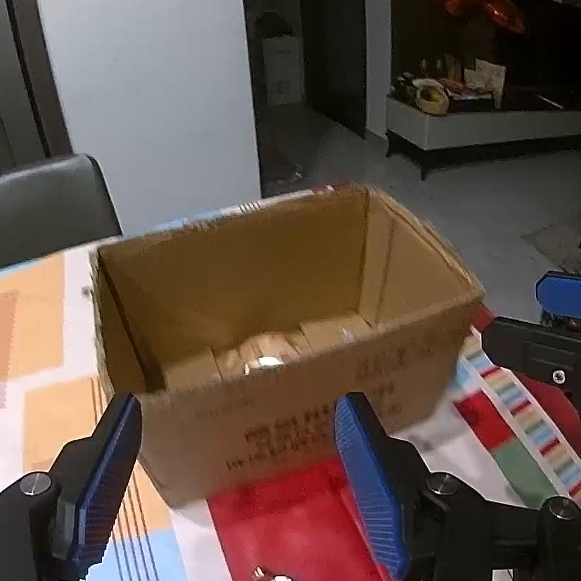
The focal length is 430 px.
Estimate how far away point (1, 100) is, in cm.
122.6
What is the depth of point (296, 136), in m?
2.836
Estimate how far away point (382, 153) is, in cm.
251.9
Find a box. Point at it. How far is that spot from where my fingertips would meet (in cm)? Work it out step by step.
Where the fingertips would meet: at (237, 403), depth: about 13.1 cm
Box: at (374, 299), depth: about 39.6 cm
Forward = object depth - fingertip depth = 39.6 - 13.1 = 26.5 cm
Right of the fingertips: about 12.9 cm
Down from the fingertips: about -2.6 cm
Distance = sqrt(forward^2 + right^2 + down^2) = sqrt(26.5^2 + 12.9^2 + (-2.6)^2) = 29.6 cm
